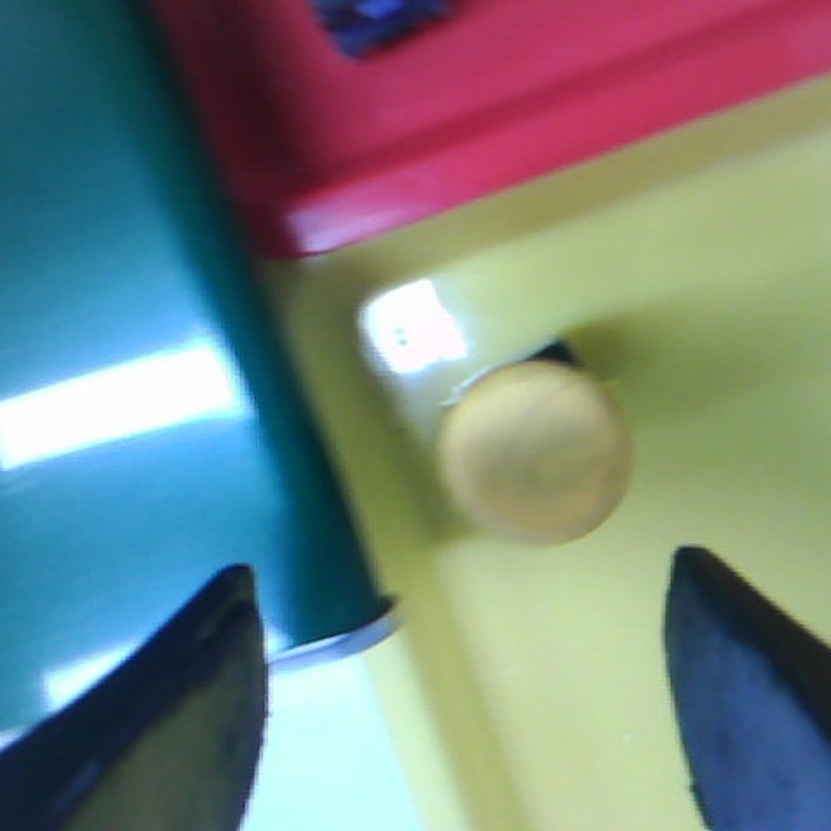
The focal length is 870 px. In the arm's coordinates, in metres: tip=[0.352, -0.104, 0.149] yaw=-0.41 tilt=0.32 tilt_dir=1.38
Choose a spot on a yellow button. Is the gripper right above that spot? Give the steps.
Yellow button: at (533, 447)
Spot straight below the gripper: (494, 533)
Error right in the picture ≈ 0.008 m
Error up in the picture ≈ 0.018 m
Picture right, in the arm's axes = (cos(yaw), sin(yaw)) = (cos(-0.41), sin(-0.41)) = (0.917, -0.399)
Picture up, in the arm's axes = (-sin(yaw), cos(yaw)) = (0.399, 0.917)
Move = error right * picture right + error up * picture up = 0.008 * (0.917, -0.399) + 0.018 * (0.399, 0.917) = (0.015, 0.013) m
Goal = tip + move = (0.352, -0.104) + (0.015, 0.013) = (0.367, -0.091) m
Length of the move = sqrt(0.015^2 + 0.013^2) = 0.01985 m
Lined up (within 0.02 m)? 0.01985 < 0.02, so yes
